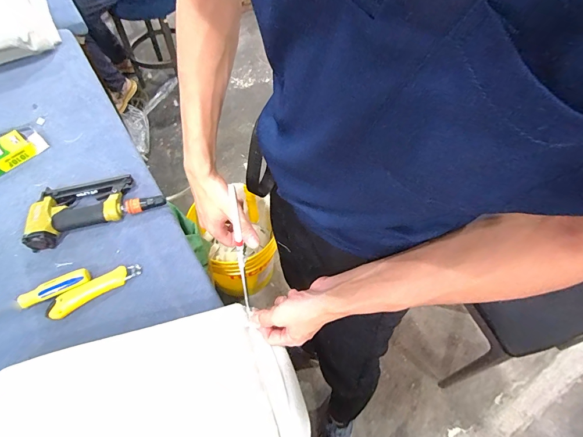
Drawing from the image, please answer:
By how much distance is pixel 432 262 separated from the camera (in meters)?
0.373

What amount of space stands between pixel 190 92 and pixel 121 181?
1.105 feet

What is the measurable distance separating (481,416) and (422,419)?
19.8 centimetres

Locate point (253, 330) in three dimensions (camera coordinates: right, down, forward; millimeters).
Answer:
(-58, 166, 477)

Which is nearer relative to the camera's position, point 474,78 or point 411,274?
point 474,78

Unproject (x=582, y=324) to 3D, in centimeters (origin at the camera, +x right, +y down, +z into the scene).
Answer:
(72.4, 26.7, 89.9)

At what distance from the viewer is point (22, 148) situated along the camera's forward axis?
70.5 cm

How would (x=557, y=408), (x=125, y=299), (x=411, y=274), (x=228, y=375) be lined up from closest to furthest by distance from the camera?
(x=411, y=274), (x=228, y=375), (x=125, y=299), (x=557, y=408)

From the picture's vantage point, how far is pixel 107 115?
0.817 metres

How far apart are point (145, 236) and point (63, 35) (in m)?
0.918

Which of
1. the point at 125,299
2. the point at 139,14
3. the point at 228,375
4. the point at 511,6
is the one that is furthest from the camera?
the point at 139,14

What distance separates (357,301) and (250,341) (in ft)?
0.573

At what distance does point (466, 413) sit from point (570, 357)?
0.467m

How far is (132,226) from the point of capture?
2.038ft

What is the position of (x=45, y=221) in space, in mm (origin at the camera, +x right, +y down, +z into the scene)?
(-468, 5, 577)

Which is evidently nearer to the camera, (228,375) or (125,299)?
(228,375)

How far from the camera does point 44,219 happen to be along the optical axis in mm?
578

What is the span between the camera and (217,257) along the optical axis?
4.132 feet

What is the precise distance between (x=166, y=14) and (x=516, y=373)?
7.835 ft

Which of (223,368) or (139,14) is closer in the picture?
(223,368)

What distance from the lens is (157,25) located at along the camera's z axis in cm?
221.8

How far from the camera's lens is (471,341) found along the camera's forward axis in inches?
49.43

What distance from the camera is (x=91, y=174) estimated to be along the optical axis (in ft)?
2.276
